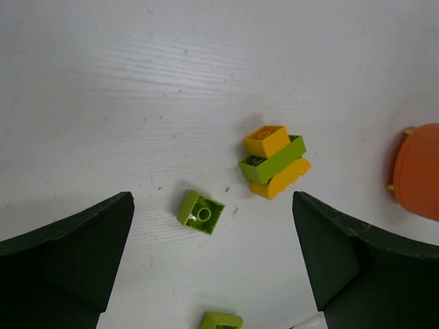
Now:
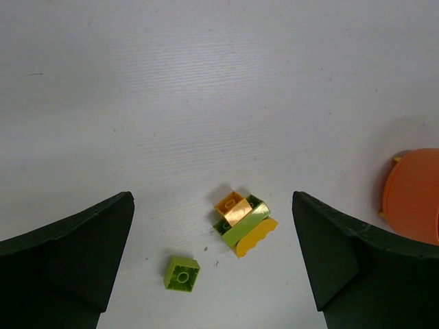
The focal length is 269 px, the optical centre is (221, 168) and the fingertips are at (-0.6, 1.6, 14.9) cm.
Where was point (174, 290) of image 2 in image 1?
[193, 230]
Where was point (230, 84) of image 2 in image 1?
out of view
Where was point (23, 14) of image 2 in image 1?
out of view
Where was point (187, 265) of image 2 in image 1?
[211, 199]
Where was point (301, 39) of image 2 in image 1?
out of view
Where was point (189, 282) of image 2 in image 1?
[210, 222]
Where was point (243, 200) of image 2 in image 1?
[280, 130]
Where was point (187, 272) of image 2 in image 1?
[210, 208]
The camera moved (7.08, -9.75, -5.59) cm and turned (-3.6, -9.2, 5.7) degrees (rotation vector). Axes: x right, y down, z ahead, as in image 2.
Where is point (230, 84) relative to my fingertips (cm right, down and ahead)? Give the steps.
In image 1: out of view, so can't triangulate
Depth ~ 30.3 cm
Right of the camera = (x - centre x) * depth / focal length = (230 - 221) * 30.3 / 269 = 1.0 cm
Down from the camera = (y - centre y) * depth / focal length = (84 - 168) * 30.3 / 269 = -9.5 cm
Offset = (right, down, depth) - fingertips = (1.0, -9.5, 30.3) - (-0.6, 1.6, 14.9) = (1.6, -11.1, 15.4) cm
Is that point where the fingertips would close? no
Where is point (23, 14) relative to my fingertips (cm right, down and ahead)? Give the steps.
In image 1: out of view, so can't triangulate
Depth ~ 22.9 cm
Right of the camera ~ -17.0 cm
Down from the camera ~ -13.2 cm
Offset = (right, down, depth) - fingertips = (-17.0, -13.2, 22.9) - (-0.6, 1.6, 14.9) = (-16.4, -14.8, 8.0) cm
Is that point where the fingertips would close? no
